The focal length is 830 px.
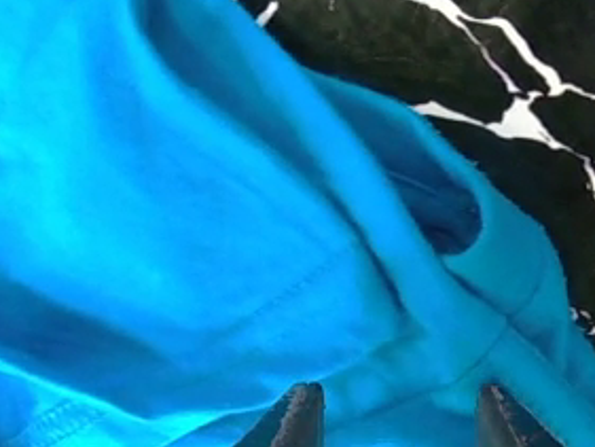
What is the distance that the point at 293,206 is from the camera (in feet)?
0.525

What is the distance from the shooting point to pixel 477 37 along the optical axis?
0.151 metres

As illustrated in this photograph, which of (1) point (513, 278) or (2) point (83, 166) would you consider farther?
(2) point (83, 166)

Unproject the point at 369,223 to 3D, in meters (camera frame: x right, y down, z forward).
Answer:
(0.014, 0.000, 0.154)

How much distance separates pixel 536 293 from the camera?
148mm

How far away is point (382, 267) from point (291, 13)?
51 millimetres

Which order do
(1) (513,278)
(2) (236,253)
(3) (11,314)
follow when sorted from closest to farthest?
(1) (513,278)
(2) (236,253)
(3) (11,314)

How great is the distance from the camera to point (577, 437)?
5.82 inches

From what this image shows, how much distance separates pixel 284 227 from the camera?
0.535 feet

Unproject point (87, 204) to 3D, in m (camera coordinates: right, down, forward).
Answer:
(-0.041, -0.003, 0.171)

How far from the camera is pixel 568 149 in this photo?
150 mm

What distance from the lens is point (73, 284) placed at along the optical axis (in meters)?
0.181

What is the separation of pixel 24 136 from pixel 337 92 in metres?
0.064

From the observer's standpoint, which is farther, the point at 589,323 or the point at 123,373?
the point at 123,373

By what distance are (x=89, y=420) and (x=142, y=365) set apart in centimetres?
2.0

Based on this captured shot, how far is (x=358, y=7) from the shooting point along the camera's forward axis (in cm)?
15.8

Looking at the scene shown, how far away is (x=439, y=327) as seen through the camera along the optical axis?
0.499 ft

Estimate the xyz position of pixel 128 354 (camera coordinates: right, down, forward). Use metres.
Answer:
(-0.036, 0.028, 0.182)

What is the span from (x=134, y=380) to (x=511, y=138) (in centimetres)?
9.4

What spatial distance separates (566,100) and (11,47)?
4.32 inches

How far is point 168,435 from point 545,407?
8.2 centimetres

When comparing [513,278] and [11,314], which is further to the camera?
[11,314]

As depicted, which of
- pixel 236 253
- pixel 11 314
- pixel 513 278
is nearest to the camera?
pixel 513 278
